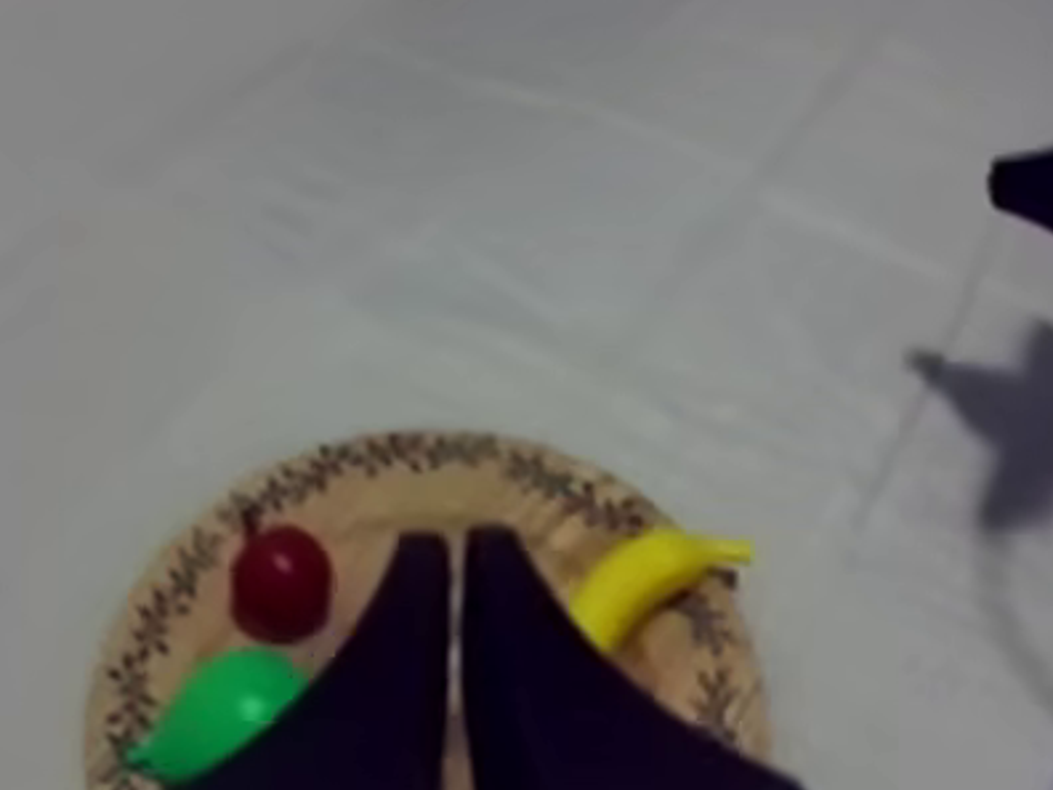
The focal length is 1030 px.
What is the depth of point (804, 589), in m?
0.504
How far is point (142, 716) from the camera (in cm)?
47.9
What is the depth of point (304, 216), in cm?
73.4
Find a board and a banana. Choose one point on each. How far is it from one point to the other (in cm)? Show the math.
Board: at (426, 453), depth ≈ 58.7 cm
Banana: at (652, 581), depth ≈ 48.0 cm
Gap across the image ≈ 12.2 cm
Depth gap = 58.7 - 48.0 = 10.7 cm
Total distance = √(gap across the image² + depth gap²) = √(12.2² + 10.7²) = 16.2 cm
